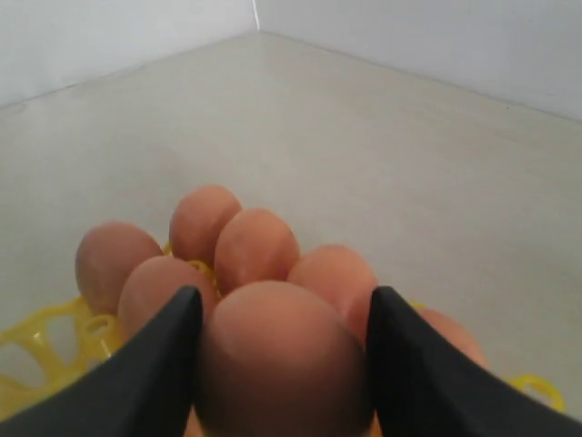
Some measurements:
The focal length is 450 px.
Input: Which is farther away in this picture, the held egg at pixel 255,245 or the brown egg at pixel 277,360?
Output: the held egg
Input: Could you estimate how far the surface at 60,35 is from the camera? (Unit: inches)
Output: 25.7 inches
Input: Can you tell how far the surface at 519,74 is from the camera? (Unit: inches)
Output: 15.9 inches
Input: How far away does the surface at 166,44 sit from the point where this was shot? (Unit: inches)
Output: 28.9 inches
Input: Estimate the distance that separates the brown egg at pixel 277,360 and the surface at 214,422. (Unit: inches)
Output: 0.7 inches
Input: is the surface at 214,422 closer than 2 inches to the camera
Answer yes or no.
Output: no
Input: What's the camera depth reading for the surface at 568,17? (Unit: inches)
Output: 13.7 inches
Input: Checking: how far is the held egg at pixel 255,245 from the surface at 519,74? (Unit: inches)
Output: 12.9 inches
